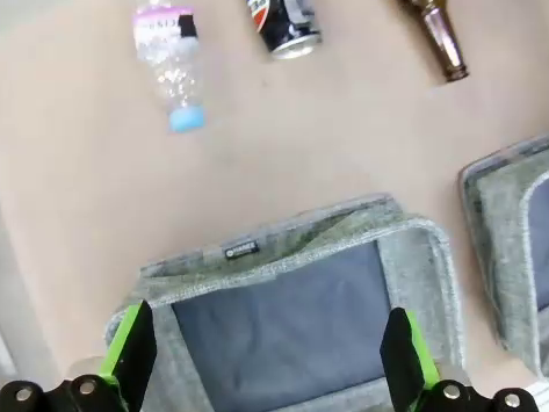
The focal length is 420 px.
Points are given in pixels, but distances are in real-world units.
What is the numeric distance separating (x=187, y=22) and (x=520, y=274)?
37.7 centimetres

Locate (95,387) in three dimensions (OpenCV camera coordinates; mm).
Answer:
(-45, 46, 93)

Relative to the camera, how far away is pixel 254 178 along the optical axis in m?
0.411

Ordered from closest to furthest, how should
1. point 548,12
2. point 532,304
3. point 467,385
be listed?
point 467,385
point 532,304
point 548,12

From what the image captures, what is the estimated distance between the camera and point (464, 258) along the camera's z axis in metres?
0.419

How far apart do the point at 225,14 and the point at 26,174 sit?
0.278m

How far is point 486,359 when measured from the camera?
1.403 ft

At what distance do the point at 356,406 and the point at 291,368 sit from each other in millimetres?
86

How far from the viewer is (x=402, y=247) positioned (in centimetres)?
38.9

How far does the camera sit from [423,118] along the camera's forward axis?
1.335 feet

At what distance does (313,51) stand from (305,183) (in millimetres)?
133

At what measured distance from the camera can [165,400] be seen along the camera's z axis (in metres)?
0.367

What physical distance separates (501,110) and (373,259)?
21.7 cm

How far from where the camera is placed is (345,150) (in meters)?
0.410

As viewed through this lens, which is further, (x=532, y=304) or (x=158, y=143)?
(x=158, y=143)

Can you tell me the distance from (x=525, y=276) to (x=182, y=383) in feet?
1.141

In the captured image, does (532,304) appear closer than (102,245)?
Yes

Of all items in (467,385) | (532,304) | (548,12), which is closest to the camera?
(467,385)

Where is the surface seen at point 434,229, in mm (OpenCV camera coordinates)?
(123, 17, 308)

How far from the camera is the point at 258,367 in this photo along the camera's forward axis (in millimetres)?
419

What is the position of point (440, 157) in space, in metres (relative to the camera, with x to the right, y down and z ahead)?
(0.171, -0.050, 0.410)

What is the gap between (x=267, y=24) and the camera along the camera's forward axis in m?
0.360

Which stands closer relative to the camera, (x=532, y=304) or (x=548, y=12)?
(x=532, y=304)
